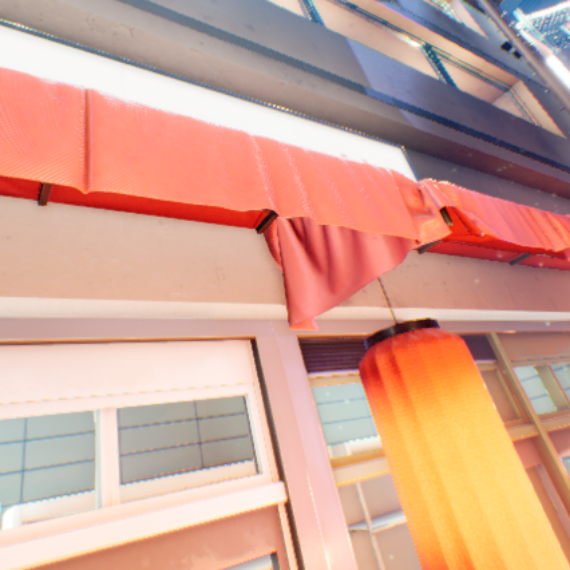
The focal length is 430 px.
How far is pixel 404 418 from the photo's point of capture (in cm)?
168

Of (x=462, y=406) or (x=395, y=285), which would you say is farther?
(x=395, y=285)

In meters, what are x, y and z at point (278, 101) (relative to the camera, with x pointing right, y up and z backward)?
(-0.06, 1.69, -3.73)

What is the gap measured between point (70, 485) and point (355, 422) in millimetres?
2881

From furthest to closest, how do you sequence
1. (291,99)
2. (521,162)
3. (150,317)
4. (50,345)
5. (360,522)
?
(521,162)
(360,522)
(291,99)
(150,317)
(50,345)

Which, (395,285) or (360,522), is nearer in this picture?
(395,285)

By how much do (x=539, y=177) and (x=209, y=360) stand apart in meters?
6.08

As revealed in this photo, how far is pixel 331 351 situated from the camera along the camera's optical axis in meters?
2.67

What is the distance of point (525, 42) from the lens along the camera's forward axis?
964cm

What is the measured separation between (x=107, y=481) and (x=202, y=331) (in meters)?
0.74

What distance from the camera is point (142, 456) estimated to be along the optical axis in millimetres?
3526

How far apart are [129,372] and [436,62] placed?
24.0 feet

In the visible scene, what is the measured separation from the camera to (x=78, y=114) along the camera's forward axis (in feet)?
3.08

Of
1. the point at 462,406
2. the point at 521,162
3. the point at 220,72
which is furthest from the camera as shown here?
the point at 521,162

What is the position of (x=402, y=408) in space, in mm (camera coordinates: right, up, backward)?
(418, -438, -1693)

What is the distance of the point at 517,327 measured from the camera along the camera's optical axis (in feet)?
12.9

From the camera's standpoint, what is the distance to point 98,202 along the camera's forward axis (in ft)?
6.41

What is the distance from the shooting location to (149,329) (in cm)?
200

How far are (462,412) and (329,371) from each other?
3.38 feet

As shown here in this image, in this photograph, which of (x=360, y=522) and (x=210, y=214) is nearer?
(x=210, y=214)

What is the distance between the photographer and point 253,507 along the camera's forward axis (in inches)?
78.0

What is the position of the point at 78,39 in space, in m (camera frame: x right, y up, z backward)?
(-1.47, 1.74, -2.71)

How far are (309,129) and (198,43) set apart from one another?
1.25 metres
